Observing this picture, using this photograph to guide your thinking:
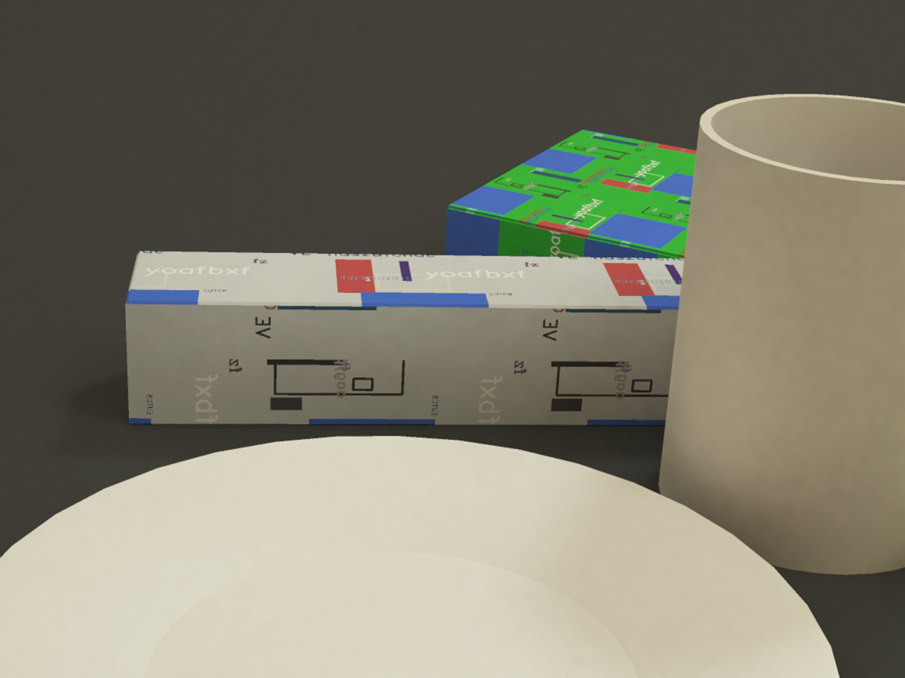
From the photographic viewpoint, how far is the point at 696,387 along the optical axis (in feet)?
1.471

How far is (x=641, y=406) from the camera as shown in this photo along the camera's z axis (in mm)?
518

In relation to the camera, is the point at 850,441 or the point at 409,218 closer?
the point at 850,441

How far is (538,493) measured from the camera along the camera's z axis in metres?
0.450

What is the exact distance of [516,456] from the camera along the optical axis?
1.518ft

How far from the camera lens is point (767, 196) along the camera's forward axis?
412mm

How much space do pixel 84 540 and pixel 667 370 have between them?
0.196m

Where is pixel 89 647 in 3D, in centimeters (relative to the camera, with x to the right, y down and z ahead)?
(-8.5, 7.2, 37.8)

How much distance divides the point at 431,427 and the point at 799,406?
0.132m

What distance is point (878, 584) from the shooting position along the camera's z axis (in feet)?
1.441

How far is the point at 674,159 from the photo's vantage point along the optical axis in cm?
69.6

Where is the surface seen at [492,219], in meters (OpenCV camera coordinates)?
(0.015, -0.046, 0.616)

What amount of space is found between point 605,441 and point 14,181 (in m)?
0.334

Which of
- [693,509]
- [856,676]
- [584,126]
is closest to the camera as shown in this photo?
[856,676]

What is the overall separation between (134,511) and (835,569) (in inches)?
7.50

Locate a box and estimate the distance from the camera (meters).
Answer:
(400,339), 0.501 meters

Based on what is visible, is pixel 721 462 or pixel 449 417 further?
pixel 449 417

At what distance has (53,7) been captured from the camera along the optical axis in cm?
104.4
